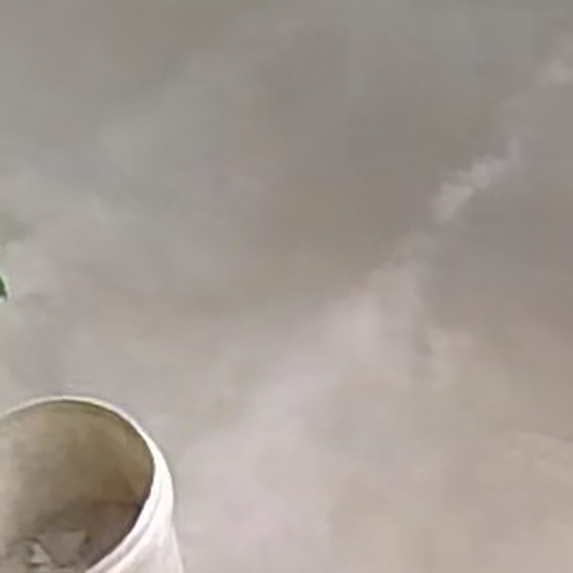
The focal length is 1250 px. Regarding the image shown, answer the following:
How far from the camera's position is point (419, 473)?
7.240ft

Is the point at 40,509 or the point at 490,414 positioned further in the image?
the point at 490,414

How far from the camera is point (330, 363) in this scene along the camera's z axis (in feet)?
8.207

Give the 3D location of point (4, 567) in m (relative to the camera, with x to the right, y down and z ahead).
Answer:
(-0.417, 0.416, 1.845)

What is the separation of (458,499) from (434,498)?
0.044 m

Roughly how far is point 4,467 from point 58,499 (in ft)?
0.518

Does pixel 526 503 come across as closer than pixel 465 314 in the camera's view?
Yes

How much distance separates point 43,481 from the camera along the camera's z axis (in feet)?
6.009

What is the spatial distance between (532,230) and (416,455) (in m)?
0.730

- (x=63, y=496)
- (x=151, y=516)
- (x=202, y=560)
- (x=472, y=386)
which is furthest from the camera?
(x=472, y=386)

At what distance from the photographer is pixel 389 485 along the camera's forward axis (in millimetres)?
2197

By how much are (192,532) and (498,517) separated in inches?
20.74

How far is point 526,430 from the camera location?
7.124 feet

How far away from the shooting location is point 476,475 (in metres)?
2.179

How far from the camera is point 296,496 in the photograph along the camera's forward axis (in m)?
2.193

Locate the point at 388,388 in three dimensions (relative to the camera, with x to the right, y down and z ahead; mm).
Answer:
(192, 192, 2334)

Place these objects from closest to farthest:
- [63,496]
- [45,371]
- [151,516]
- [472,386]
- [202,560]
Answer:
[151,516] < [63,496] < [202,560] < [472,386] < [45,371]

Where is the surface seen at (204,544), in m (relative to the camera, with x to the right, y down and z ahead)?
(-0.139, 0.436, 2.093)

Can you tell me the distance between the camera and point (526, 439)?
7.083 ft

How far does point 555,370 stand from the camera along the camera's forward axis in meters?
2.327

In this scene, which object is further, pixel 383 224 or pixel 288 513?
pixel 383 224

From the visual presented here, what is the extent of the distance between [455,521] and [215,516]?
16.44 inches

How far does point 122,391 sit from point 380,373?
0.530 meters
